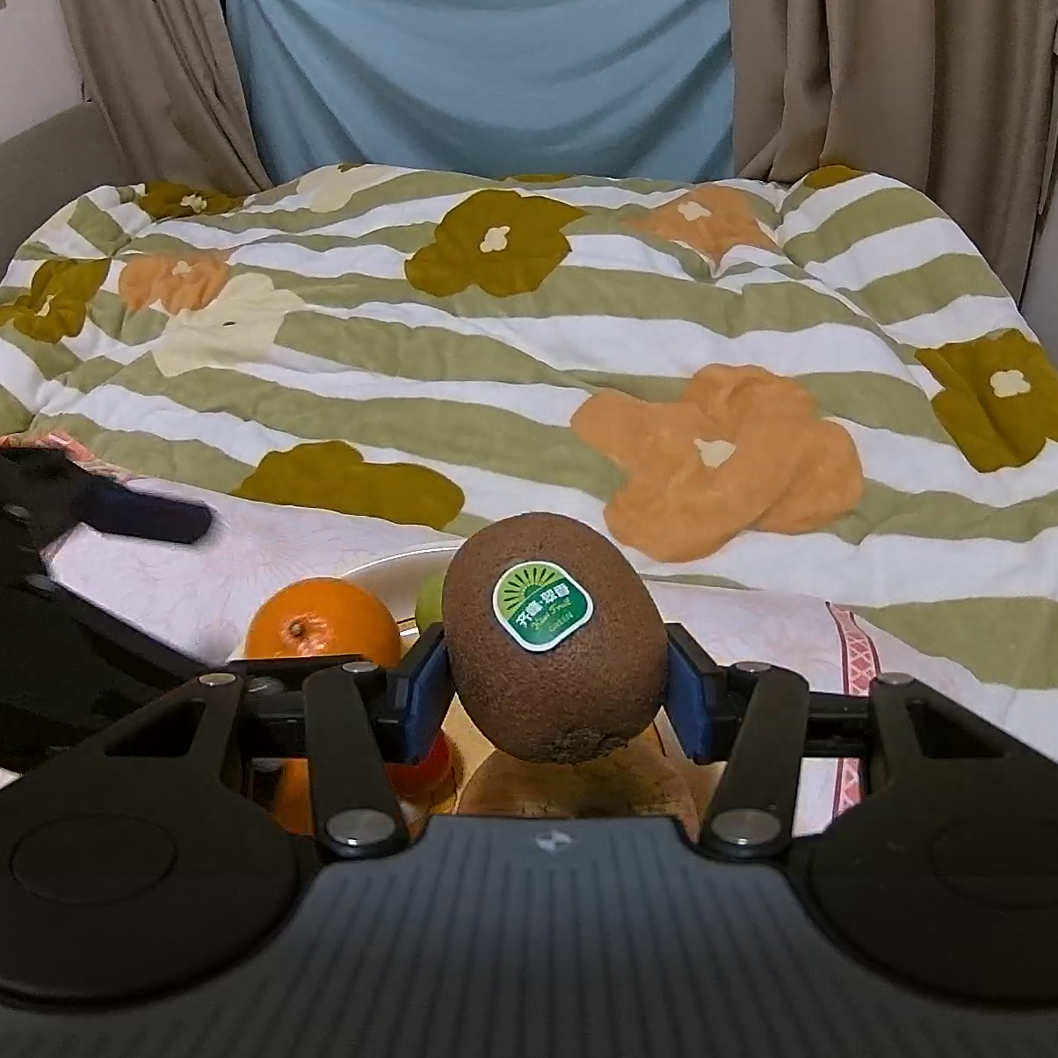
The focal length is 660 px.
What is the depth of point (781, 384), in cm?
64.7
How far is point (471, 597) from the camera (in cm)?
12.9
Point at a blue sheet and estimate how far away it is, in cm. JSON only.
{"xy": [471, 57], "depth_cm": 119.5}
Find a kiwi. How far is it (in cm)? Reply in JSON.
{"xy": [554, 634], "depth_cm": 11.8}
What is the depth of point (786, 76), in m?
0.855
